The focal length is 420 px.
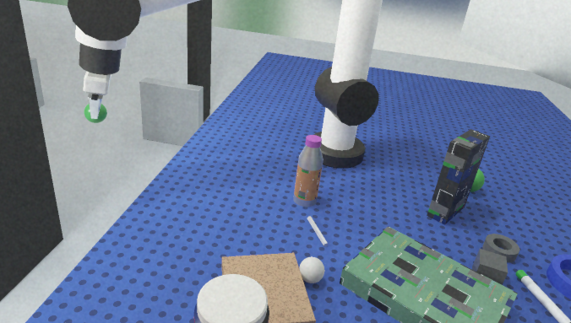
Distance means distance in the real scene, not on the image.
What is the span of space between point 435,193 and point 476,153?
109mm

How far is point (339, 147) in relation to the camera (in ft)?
3.29

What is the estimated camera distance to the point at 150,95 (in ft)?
7.42

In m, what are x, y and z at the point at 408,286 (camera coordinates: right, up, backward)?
(0.184, -0.187, -0.644)

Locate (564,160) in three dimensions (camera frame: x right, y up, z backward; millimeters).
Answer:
(761, 3, -1167)

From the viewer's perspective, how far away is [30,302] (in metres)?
1.37

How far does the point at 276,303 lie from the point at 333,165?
455mm

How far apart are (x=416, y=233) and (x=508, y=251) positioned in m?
0.16

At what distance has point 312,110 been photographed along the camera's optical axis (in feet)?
4.28

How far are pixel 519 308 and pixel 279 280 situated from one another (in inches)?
14.94

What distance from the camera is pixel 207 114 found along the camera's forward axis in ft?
8.96

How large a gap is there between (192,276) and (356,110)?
0.51 meters

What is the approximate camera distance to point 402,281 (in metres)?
0.65

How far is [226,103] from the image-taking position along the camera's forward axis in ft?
4.21

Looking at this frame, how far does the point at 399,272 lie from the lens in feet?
2.19

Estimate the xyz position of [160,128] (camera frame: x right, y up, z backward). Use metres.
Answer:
(-0.698, 0.183, -2.347)

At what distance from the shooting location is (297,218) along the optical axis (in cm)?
81.8
